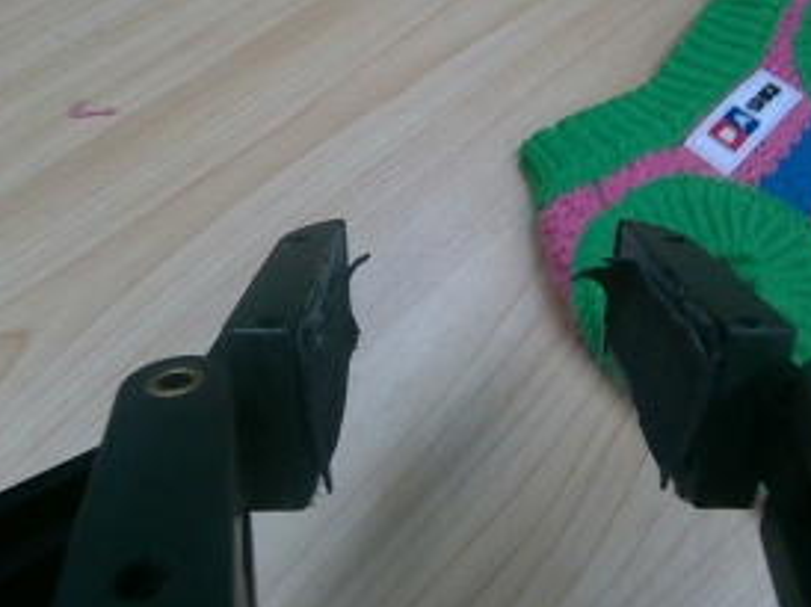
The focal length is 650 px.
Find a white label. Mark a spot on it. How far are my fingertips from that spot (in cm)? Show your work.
Where the fingertips would meet: at (490, 324), depth ≈ 11.4 cm
White label: at (750, 111), depth ≈ 17.1 cm
Forward = object depth - fingertip depth = 17.1 - 11.4 = 5.7 cm
Right of the fingertips ≈ 7.5 cm
Down from the fingertips ≈ -5.3 cm
Distance = √(forward² + right² + down²) = √(5.7² + 7.5² + (-5.3)²) = 10.8 cm
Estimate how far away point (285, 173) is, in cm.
17.2
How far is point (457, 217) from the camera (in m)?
0.165
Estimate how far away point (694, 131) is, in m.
0.169
